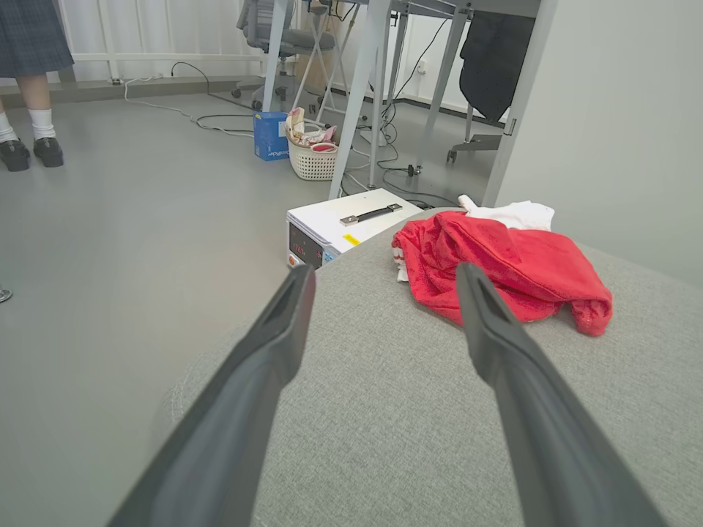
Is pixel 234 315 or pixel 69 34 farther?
pixel 69 34

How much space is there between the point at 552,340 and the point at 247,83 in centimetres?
305.9

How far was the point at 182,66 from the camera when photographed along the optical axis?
8.477 feet

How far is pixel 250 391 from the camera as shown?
0.225 ft

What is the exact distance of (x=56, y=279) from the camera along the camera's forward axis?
0.901 meters

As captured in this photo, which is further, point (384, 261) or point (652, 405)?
point (384, 261)

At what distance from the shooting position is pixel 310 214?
893 mm

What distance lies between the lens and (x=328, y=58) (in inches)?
93.28

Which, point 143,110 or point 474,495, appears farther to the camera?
point 143,110

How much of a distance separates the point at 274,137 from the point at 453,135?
1.356 meters

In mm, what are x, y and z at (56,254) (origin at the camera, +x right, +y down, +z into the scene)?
(-801, -25, 987)

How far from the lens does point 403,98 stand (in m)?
2.964

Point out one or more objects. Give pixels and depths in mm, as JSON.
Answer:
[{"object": "basket", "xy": [313, 157], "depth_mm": 1453}]

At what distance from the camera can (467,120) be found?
2.039 m

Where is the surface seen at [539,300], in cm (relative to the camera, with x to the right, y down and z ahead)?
(17.2, 3.4, 31.8)

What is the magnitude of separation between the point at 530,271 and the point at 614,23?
0.522 meters

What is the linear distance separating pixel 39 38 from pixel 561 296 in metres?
1.638

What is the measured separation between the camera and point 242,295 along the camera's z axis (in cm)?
89.7
